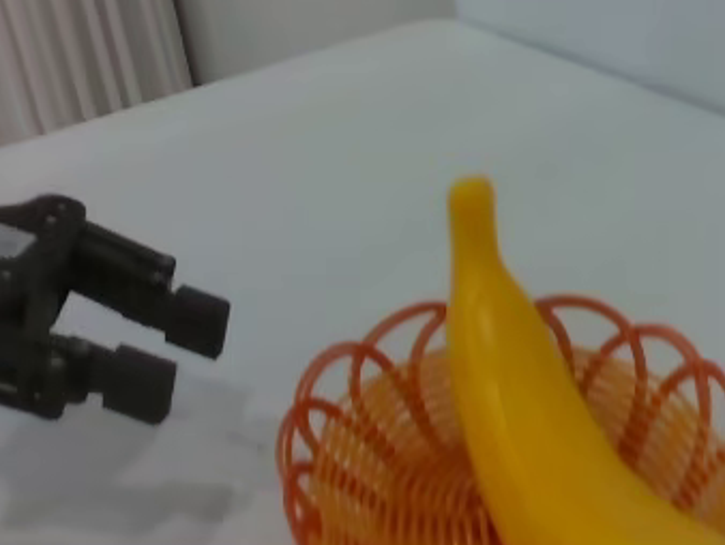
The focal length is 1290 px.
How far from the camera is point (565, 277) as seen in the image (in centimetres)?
50.4

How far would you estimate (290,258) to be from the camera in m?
0.557

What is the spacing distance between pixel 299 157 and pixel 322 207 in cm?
6.9

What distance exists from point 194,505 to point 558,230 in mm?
206

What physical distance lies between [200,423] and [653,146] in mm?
266

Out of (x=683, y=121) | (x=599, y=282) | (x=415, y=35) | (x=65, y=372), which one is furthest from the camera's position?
(x=415, y=35)

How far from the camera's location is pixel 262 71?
78.9cm

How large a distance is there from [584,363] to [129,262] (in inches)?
5.74

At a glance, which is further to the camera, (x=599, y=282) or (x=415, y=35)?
(x=415, y=35)

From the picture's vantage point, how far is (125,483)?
43.0 cm

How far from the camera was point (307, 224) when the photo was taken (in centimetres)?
58.6

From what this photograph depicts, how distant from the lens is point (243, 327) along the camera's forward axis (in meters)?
0.510

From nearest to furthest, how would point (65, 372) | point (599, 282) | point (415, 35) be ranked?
1. point (65, 372)
2. point (599, 282)
3. point (415, 35)

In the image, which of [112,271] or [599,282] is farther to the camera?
[599,282]

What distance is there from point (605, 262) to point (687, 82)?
0.175 meters

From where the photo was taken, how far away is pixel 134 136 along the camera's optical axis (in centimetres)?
72.3

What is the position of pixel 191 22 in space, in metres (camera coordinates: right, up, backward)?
(-0.229, 0.336, -1.731)

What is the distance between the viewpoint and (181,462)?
0.434 m

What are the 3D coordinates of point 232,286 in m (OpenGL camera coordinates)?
(-0.054, -0.006, -0.541)

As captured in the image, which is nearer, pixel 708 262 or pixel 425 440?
pixel 425 440

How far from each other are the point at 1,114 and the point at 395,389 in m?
1.398

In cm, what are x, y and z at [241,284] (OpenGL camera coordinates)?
(-5.0, -0.5, -54.2)

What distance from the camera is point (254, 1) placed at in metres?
1.482
